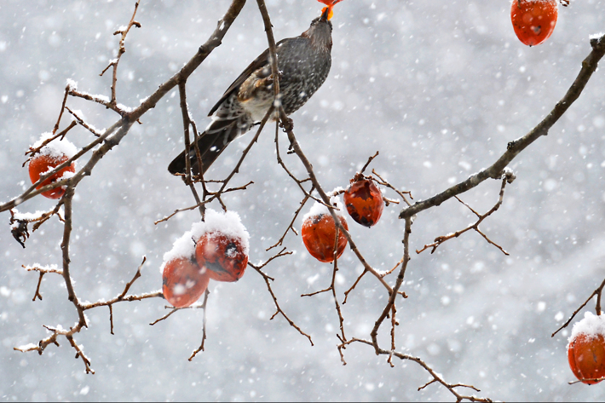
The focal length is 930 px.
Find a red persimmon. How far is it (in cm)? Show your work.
Position in the image: (593, 348)
Edges: (586, 382), (601, 315)
Apparent size = √((601 − 586)² + (382 − 315)²) = 69 px
Real size ≈ 6.8 cm
Depth = focal length × real size / apparent size = 930 × 6.8 / 69 = 91.7 cm
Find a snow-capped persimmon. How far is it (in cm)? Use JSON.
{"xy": [534, 7], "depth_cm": 89.7}
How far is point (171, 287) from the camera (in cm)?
90.0
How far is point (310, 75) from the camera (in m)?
1.251
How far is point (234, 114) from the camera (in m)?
1.306
